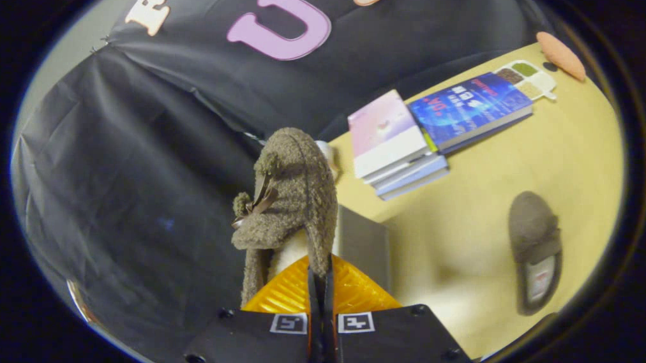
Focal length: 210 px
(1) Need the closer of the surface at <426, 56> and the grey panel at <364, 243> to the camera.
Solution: The grey panel at <364, 243> is the nearer one.
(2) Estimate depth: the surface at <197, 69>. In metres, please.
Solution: About 0.569m.
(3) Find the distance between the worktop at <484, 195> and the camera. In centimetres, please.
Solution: The worktop at <484, 195> sits about 28.2cm away.
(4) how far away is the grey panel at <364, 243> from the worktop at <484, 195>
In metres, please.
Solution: approx 0.229m
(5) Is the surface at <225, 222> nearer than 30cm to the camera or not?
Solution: No.
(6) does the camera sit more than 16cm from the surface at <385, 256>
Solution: Yes.
